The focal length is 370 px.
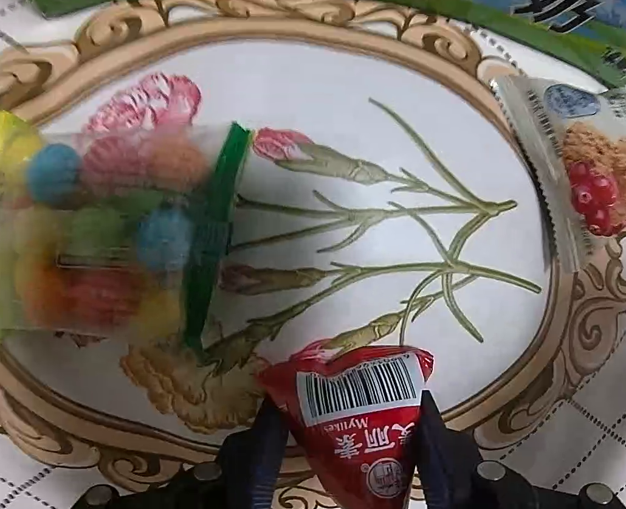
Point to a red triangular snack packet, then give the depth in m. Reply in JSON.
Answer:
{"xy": [365, 432], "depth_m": 0.090}

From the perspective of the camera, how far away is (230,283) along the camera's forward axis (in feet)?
0.37

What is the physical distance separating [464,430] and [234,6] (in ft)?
0.60

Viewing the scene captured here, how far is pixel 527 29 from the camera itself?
0.12 m

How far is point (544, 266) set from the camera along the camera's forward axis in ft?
0.42

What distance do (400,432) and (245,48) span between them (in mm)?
129

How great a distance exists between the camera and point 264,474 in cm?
8.2

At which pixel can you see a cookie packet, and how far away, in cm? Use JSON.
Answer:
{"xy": [596, 176], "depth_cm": 11.0}

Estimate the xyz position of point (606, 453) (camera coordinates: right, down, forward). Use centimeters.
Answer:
(17.0, 11.1, 14.3)

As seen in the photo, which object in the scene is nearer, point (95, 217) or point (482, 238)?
point (95, 217)

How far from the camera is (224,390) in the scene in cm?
11.6

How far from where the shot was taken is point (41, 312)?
8.5 cm

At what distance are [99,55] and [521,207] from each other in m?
0.17

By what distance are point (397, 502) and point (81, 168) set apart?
12.7cm

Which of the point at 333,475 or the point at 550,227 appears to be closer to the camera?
the point at 333,475

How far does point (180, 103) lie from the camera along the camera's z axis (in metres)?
0.11

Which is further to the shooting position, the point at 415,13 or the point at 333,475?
the point at 415,13

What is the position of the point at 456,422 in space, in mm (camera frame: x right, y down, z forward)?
(55, 64, 126)

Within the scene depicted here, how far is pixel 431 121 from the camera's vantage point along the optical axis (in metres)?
0.12
